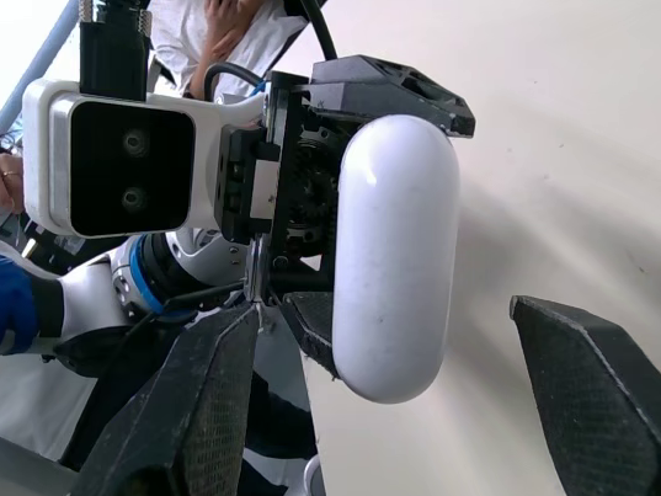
- How much farther off is point (68, 305) than point (116, 448)?
- With point (116, 448) set to zero depth, point (68, 305) sits at 0.277 m.
- Along the viewing direction, how far away is the person at pixel (218, 9)?
- From the viewpoint of this photo, the person at pixel (218, 9) is 1.053 m away.
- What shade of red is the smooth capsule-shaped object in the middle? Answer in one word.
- White
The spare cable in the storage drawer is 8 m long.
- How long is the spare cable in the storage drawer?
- The spare cable in the storage drawer is 8 m long.
- Camera-to-point (36, 292) range?
- From where the picture was taken, point (36, 292) is about 0.327 m away.
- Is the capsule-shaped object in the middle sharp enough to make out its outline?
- Yes, its outline is clear and in reasonably good focus.
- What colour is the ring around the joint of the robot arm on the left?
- Blue
